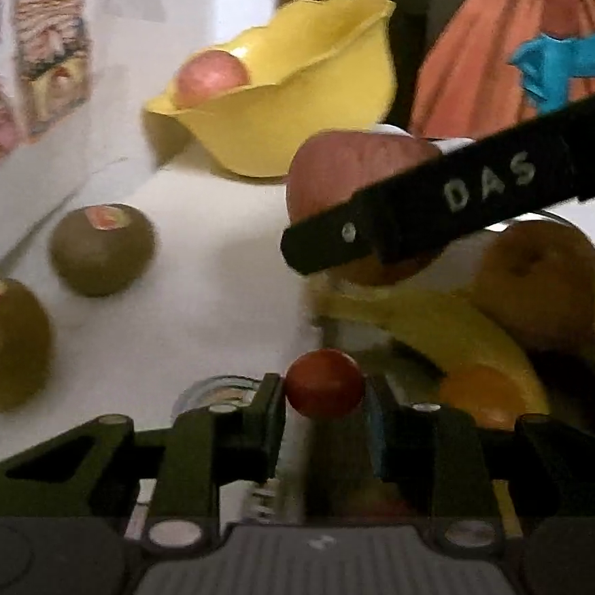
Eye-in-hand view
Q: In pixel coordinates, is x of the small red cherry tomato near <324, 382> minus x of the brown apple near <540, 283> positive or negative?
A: negative
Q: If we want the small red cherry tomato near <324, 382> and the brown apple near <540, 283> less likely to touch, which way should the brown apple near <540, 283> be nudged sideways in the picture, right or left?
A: right
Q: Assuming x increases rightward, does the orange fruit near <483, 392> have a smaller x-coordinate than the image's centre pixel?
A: no
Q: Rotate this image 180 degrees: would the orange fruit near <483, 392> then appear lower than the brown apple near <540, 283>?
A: no
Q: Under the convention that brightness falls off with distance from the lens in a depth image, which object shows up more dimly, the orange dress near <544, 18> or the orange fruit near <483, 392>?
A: the orange dress
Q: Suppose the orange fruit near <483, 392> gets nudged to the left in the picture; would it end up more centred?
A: yes
